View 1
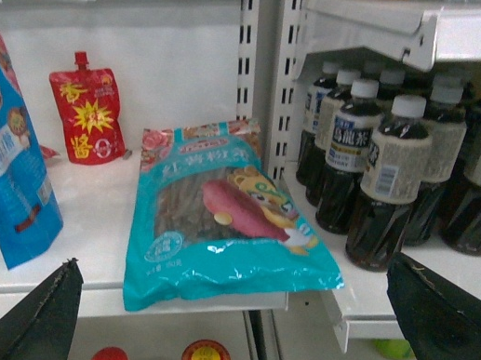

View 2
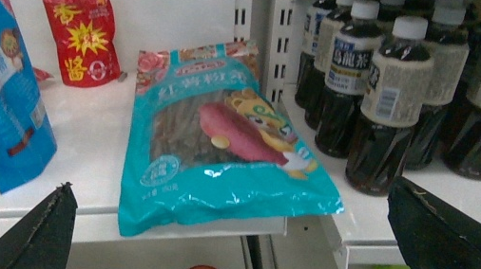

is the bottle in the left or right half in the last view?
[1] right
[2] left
[1] right
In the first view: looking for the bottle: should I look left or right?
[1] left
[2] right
[2] right
